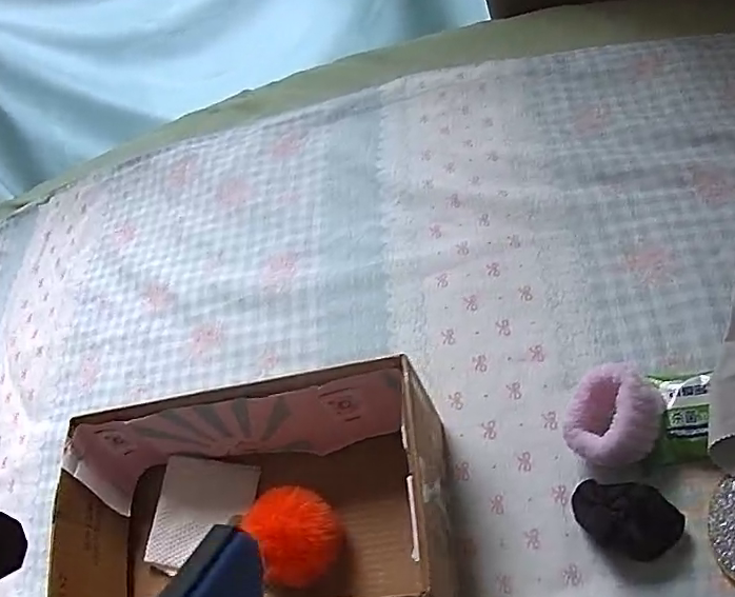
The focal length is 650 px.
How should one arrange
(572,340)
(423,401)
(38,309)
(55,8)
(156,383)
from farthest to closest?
(55,8)
(38,309)
(156,383)
(572,340)
(423,401)

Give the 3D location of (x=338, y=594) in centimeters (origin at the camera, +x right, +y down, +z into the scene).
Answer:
(-3.0, 21.9, 45.3)

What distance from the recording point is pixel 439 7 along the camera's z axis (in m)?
1.056

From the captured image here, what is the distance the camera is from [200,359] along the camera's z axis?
0.645 meters

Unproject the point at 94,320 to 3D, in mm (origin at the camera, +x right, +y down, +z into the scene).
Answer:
(-343, 21, 753)

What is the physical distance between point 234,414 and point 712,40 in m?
0.672

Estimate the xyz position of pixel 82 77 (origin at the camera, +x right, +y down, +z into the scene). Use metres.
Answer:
(-0.582, -0.431, 1.139)

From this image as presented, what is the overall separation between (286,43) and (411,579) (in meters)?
0.960

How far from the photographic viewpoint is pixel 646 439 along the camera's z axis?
0.402 m

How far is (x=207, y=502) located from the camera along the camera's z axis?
527 millimetres

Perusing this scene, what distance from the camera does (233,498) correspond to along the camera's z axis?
0.527 metres

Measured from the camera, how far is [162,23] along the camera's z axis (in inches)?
41.81

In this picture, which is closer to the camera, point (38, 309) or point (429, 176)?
point (429, 176)

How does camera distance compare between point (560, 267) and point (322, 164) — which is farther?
point (322, 164)

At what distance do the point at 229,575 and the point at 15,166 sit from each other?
4.887 ft

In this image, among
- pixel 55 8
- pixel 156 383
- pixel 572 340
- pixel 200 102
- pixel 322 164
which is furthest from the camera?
pixel 200 102

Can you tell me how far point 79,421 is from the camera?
1.701 ft

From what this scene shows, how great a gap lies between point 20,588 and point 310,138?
61.6cm

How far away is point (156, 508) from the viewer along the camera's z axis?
553 mm

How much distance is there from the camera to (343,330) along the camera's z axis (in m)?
0.600

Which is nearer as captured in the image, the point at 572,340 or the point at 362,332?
the point at 572,340

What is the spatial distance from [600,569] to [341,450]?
22.7 cm

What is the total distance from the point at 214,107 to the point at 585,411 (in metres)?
0.749
